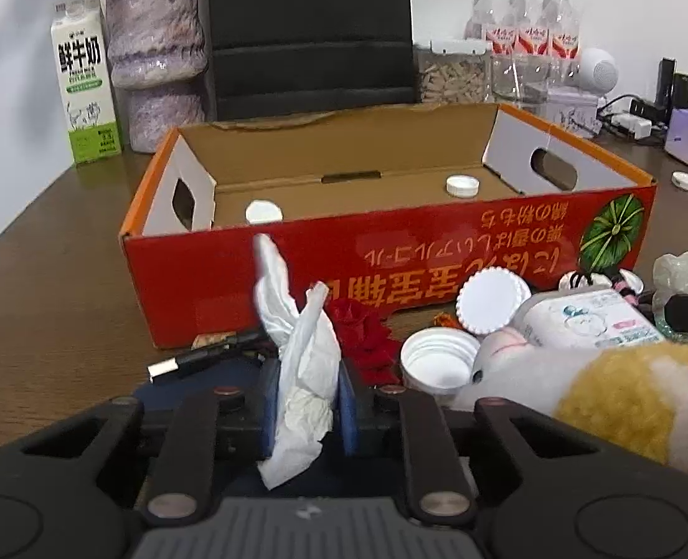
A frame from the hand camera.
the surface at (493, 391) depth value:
13 cm
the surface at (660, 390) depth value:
9 cm
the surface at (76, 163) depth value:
57 cm
